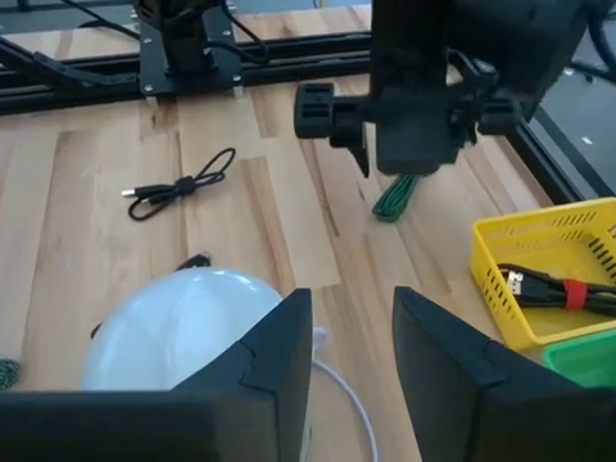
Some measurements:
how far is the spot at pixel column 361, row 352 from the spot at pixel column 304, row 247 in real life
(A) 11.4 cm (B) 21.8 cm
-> (A)
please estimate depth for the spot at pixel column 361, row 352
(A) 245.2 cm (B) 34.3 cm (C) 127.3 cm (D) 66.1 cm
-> (B)
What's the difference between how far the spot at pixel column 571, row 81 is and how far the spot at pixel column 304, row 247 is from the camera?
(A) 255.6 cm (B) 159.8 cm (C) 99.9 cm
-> (B)
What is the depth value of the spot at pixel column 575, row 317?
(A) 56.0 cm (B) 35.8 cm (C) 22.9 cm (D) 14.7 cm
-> (B)
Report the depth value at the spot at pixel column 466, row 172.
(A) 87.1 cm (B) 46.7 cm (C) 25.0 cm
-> (B)
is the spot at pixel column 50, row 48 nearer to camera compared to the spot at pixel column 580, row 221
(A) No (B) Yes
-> (A)
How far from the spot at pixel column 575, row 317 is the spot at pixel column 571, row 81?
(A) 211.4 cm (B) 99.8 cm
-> (A)
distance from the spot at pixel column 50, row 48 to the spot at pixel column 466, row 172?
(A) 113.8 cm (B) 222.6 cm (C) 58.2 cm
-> (C)
